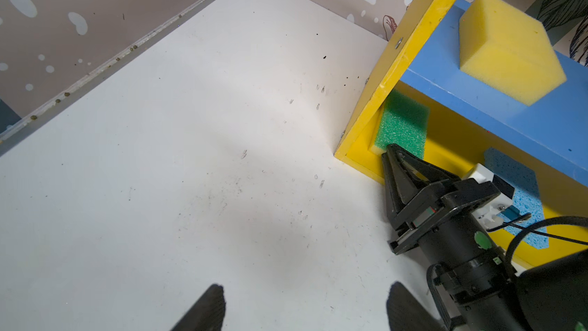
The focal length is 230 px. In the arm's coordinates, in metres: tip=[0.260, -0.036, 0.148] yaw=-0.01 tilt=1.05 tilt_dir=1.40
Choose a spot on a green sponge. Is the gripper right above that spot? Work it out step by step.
Green sponge: pixel (404, 115)
Going straight down, the gripper lands at: (261, 305)
Offset right in the image ≈ 0.177 m
Offset up in the image ≈ 0.219 m
Image right, in the arm's axes = (cos(yaw), sin(yaw)) = (cos(-0.01), sin(-0.01)) = (1.000, -0.010)
Image up, in the arm's axes = (-sin(yaw), cos(yaw)) = (0.010, 1.000)
Move = offset right · image right + offset up · image up = 0.177 · (1.000, -0.010) + 0.219 · (0.010, 1.000) = (0.179, 0.217) m
Target = tip + move = (0.260, -0.036) + (0.179, 0.217) = (0.439, 0.181) m
Distance to move = √(0.179² + 0.217²) = 0.281 m
Lined up (within 0.02 m)? 0.281 ≥ 0.02, so no
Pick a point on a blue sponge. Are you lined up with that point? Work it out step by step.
Blue sponge: pixel (511, 170)
Going straight down, the gripper lands at: (261, 305)
Offset right in the image ≈ 0.346 m
Offset up in the image ≈ 0.162 m
Image right, in the arm's axes = (cos(yaw), sin(yaw)) = (cos(-0.01), sin(-0.01)) = (1.000, -0.010)
Image up, in the arm's axes = (-sin(yaw), cos(yaw)) = (0.010, 1.000)
Move = offset right · image right + offset up · image up = 0.346 · (1.000, -0.010) + 0.162 · (0.010, 1.000) = (0.348, 0.159) m
Target = tip + move = (0.260, -0.036) + (0.348, 0.159) = (0.608, 0.123) m
Distance to move = √(0.348² + 0.159²) = 0.383 m
Lined up (within 0.02 m)? 0.383 ≥ 0.02, so no
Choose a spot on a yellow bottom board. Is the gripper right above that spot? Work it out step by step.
Yellow bottom board: pixel (460, 141)
Going straight down, the gripper lands at: (261, 305)
Offset right in the image ≈ 0.288 m
Offset up in the image ≈ 0.211 m
Image right, in the arm's axes = (cos(yaw), sin(yaw)) = (cos(-0.01), sin(-0.01)) = (1.000, -0.010)
Image up, in the arm's axes = (-sin(yaw), cos(yaw)) = (0.010, 1.000)
Move = offset right · image right + offset up · image up = 0.288 · (1.000, -0.010) + 0.211 · (0.010, 1.000) = (0.290, 0.208) m
Target = tip + move = (0.260, -0.036) + (0.290, 0.208) = (0.550, 0.172) m
Distance to move = √(0.290² + 0.208²) = 0.357 m
Lined up (within 0.02 m)? 0.357 ≥ 0.02, so no
